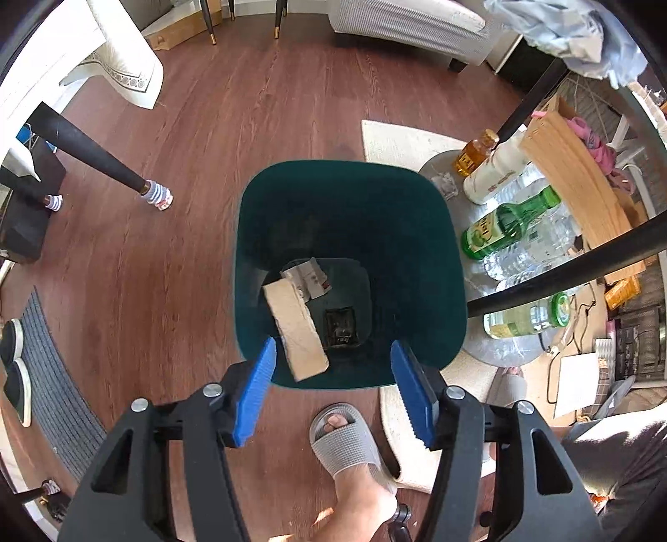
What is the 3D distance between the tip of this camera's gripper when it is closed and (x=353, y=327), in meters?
0.35

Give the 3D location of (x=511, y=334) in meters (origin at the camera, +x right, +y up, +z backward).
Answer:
(0.286, -0.093, -0.326)

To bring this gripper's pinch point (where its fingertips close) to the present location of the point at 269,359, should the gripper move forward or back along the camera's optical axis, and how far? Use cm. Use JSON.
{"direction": "back", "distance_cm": 2.1}

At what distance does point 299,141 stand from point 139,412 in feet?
2.18

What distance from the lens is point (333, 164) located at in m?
0.25

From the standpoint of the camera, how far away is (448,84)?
0.78 metres

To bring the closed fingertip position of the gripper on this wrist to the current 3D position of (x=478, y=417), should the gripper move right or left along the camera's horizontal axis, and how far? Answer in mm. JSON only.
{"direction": "right", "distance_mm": 45}

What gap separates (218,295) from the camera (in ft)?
1.58

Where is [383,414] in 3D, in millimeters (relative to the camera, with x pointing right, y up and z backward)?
(106, -278, -455)

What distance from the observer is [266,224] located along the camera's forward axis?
1.077 ft

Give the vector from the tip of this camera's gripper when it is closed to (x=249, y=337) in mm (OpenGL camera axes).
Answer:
(-79, -25, -106)

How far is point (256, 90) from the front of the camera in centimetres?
63.3

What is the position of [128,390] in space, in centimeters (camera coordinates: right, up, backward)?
(-46.1, -26.0, -40.0)

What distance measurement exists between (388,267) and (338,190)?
0.586 ft

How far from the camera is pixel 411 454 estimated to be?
40.4 cm

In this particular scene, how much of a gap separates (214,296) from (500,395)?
69.0 centimetres

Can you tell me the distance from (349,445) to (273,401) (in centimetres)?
16.7

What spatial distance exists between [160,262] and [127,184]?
0.19 m

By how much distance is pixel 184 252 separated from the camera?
492mm

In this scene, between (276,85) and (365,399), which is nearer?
(365,399)

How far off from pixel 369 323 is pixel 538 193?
1.249 ft

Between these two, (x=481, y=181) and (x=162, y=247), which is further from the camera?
(x=162, y=247)

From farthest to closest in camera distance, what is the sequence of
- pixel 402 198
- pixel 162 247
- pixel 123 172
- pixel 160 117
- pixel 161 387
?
pixel 160 117 → pixel 162 247 → pixel 161 387 → pixel 123 172 → pixel 402 198

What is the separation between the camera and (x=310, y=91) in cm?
65.1

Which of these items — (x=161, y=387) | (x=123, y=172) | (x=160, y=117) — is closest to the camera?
(x=123, y=172)

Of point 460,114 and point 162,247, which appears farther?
point 460,114

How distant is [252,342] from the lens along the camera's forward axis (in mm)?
241
